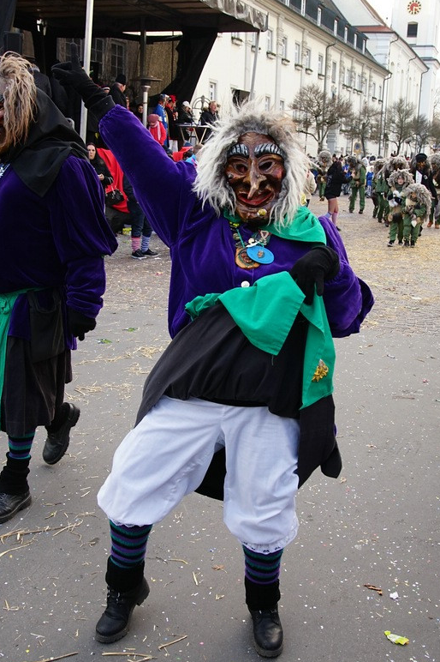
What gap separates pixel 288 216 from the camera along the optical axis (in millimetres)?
2329

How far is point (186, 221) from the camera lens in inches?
94.9

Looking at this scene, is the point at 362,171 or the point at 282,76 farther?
the point at 282,76

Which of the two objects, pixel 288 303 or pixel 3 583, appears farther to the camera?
pixel 3 583

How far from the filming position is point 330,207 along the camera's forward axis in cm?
1709

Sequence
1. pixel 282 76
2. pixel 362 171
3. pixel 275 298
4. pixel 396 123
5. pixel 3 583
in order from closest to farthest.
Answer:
pixel 275 298
pixel 3 583
pixel 362 171
pixel 282 76
pixel 396 123

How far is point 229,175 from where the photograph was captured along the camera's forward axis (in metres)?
2.34

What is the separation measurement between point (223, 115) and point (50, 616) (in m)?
2.00

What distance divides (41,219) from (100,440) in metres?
1.62

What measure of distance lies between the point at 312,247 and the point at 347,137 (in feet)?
160

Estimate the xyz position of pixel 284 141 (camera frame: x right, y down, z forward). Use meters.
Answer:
(0.23, -0.67, 2.37)

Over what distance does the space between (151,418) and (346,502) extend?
5.30 feet

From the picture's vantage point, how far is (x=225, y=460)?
96.1 inches

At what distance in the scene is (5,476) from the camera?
3.32 metres

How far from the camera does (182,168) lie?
8.15 feet

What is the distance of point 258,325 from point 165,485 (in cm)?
63

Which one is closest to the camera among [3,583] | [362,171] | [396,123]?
[3,583]

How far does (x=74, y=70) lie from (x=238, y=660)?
7.35 feet

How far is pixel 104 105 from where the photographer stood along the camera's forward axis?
2.50m

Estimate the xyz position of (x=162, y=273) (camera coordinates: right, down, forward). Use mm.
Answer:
(-822, -815, 9645)

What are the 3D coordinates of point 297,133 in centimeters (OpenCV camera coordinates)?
(29, -74, 249)

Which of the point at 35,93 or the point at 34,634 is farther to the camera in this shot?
the point at 35,93

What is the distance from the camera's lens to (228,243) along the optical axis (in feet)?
7.65
